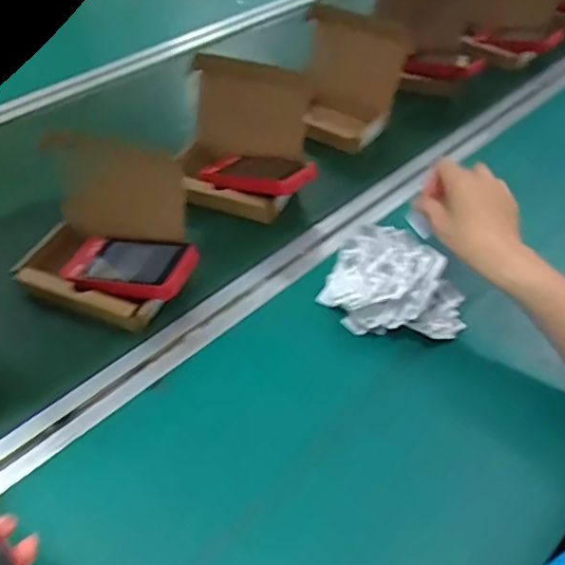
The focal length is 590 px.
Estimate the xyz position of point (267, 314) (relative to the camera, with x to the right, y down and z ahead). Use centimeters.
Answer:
(-1.5, 3.1, 57.9)

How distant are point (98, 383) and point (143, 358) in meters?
0.044

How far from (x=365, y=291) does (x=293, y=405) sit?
0.424 feet

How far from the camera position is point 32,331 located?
535mm

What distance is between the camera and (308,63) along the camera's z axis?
32.90 inches

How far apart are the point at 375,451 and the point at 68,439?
264 millimetres

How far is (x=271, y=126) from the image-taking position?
69.8cm

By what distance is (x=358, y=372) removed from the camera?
55.4cm

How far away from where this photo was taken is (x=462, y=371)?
0.524m

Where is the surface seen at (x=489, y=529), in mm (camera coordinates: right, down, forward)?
(172, 205, 494)

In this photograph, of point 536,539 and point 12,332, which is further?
point 12,332

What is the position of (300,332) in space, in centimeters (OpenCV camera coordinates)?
(1.7, 4.8, 57.2)

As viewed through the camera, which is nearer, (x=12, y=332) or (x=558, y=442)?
(x=558, y=442)

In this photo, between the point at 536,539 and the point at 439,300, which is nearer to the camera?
the point at 536,539

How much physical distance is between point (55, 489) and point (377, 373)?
0.286 m

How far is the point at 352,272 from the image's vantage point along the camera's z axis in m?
0.554

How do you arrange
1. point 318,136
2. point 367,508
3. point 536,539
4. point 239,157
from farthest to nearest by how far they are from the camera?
point 318,136 > point 239,157 > point 367,508 > point 536,539

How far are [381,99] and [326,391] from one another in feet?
1.516

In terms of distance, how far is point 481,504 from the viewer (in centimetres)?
50.0

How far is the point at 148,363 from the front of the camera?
0.528 meters

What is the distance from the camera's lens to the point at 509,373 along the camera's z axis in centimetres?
51.7

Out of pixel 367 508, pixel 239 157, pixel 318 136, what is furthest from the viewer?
pixel 318 136

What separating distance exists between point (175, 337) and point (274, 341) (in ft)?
0.314
